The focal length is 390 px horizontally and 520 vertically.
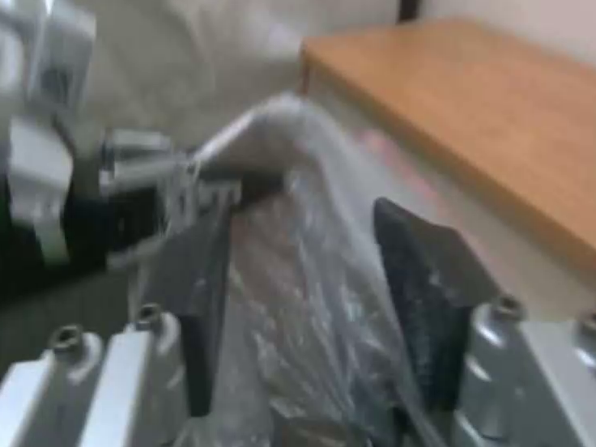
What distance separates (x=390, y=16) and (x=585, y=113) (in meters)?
0.369

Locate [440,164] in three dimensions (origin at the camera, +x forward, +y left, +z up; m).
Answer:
(0.385, -0.135, 0.042)

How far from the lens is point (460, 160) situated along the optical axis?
36.4 centimetres

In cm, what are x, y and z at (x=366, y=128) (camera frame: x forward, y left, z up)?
(45.8, -7.7, 8.2)

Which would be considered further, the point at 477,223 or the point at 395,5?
the point at 395,5

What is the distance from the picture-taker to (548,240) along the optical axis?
12.11 inches

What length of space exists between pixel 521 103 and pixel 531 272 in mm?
180

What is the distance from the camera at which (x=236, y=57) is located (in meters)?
0.543

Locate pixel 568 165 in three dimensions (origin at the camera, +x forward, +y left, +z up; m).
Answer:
(0.357, -0.234, 0.038)

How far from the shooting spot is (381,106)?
0.433 meters

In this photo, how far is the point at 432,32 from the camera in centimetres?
62.5

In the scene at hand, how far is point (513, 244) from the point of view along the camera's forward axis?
34.2cm

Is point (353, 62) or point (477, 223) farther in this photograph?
point (353, 62)

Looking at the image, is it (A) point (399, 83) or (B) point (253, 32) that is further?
(B) point (253, 32)

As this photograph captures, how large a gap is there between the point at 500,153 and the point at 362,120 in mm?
151

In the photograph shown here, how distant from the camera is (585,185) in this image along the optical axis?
1.106ft

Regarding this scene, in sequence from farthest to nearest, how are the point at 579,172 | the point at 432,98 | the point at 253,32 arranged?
the point at 253,32
the point at 432,98
the point at 579,172

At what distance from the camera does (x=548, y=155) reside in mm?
369

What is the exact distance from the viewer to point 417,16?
2.450 feet

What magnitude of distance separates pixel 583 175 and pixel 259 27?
0.401 m

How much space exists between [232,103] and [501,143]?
349mm

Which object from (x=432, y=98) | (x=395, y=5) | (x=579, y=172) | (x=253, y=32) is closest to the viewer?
(x=579, y=172)

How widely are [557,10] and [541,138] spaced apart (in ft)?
0.898
